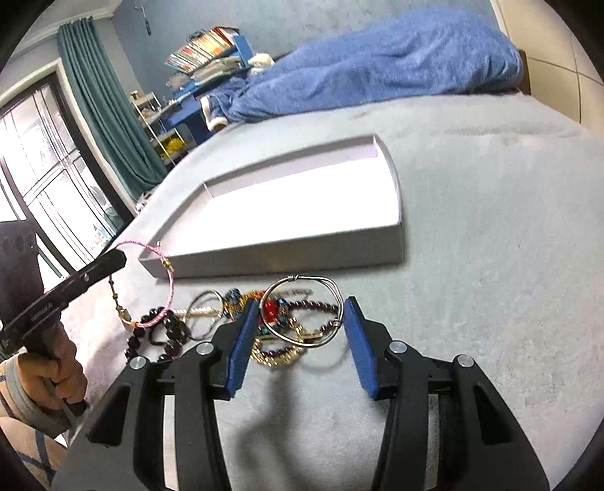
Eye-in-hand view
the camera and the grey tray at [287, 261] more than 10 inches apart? no
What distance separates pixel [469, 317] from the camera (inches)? Roughly 4.2 inches.
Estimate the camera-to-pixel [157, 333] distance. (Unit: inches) Estimated at 7.6 inches.
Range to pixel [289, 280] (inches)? That's 6.8 inches.
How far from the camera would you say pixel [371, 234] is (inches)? 5.7 inches from the camera.
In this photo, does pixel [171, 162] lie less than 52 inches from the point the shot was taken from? no
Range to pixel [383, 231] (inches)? Close to 5.6 inches.
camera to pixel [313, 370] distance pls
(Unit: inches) Looks like 4.9 inches.
